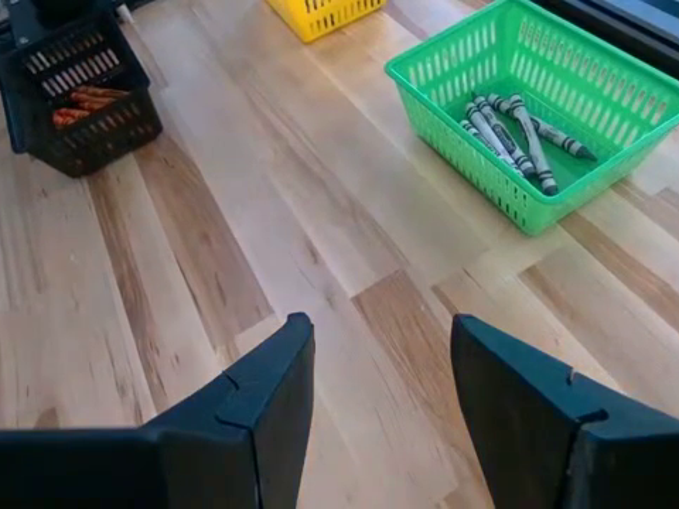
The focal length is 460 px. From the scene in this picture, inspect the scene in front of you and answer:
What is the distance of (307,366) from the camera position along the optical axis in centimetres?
8.9

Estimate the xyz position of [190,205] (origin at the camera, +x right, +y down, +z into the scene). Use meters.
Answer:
(-0.113, -0.037, 0.351)

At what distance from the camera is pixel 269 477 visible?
0.066m

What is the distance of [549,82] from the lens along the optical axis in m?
0.320

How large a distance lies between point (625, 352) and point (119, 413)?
28.6cm

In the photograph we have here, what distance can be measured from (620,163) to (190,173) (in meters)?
0.299

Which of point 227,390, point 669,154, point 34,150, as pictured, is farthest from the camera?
point 34,150

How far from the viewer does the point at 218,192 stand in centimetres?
35.2

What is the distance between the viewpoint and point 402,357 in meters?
0.258

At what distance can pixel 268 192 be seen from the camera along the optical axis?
34.3 centimetres

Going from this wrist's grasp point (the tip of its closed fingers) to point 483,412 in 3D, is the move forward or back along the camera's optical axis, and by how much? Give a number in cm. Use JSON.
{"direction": "back", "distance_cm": 2.2}

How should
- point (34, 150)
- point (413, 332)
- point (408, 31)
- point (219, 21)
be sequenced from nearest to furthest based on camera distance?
point (413, 332), point (34, 150), point (408, 31), point (219, 21)

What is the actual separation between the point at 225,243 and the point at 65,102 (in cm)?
26.3

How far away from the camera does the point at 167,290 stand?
0.314 meters

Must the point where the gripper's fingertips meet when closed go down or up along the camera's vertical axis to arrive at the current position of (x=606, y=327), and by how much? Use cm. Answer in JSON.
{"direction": "down", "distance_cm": 2.1}

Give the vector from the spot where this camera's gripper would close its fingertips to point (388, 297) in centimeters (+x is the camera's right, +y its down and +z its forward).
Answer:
(1.7, 0.8, 17.0)

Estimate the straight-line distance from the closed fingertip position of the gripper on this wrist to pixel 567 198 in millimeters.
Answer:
164

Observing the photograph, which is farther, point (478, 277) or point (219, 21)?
point (219, 21)

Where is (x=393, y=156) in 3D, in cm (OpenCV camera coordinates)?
(4.0, -7.3, 33.8)

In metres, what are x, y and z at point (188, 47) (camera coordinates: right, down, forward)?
(-0.153, -0.211, 0.468)

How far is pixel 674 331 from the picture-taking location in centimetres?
23.6

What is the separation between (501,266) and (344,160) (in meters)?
0.141

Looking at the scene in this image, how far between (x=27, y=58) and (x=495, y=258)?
1.488ft

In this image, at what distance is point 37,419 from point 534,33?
1.344ft

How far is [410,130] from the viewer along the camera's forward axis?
0.347m

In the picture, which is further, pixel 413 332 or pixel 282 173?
pixel 282 173
